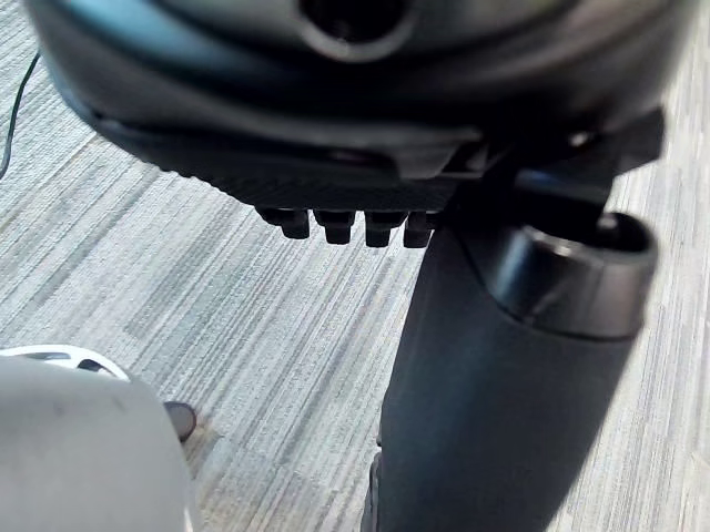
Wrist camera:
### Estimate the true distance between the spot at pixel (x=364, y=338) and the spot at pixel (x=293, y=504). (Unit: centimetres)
27.2 centimetres.

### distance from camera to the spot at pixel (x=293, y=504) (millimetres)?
494 millimetres.

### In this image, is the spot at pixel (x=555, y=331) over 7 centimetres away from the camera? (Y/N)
N.

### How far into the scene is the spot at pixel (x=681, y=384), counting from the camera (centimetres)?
93.9 centimetres.

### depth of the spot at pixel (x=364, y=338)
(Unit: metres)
0.585 metres.

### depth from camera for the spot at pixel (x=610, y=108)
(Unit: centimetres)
4.2 centimetres.

